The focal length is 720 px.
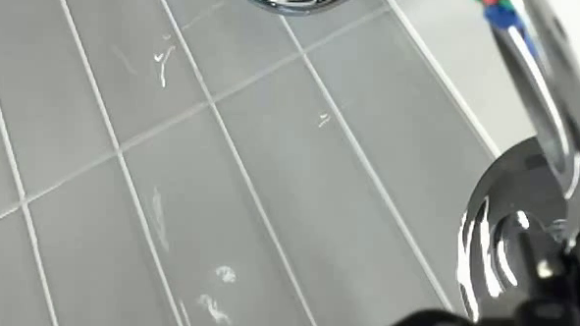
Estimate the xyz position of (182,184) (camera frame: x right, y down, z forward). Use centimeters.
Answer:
(-9.8, 2.1, 70.8)

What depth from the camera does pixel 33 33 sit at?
2.865 feet

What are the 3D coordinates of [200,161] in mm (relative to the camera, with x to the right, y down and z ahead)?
(-82, 0, 713)

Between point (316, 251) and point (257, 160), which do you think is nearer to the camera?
point (316, 251)

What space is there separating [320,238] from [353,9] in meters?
0.252

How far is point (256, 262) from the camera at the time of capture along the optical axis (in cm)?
63.9

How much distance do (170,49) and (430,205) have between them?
0.341 metres

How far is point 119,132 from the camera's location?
2.508 feet

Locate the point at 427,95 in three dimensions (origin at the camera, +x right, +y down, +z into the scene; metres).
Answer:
(0.127, -0.063, 0.663)

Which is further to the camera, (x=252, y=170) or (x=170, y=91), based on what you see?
(x=170, y=91)

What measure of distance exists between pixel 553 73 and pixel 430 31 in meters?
0.564

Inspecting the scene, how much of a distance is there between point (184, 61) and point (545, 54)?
665 mm

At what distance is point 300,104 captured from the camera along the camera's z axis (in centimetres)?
70.6

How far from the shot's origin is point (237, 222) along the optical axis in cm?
66.6

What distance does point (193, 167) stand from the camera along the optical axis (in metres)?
0.712

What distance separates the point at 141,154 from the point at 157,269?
0.127m

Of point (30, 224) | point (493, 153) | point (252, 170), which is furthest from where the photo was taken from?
point (30, 224)

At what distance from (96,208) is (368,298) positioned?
28.8 centimetres

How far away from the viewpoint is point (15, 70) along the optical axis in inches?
33.62

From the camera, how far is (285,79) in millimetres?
728

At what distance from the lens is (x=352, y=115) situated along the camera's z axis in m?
0.680

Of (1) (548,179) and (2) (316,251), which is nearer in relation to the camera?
(1) (548,179)

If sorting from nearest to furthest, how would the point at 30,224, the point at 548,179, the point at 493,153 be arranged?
1. the point at 548,179
2. the point at 493,153
3. the point at 30,224
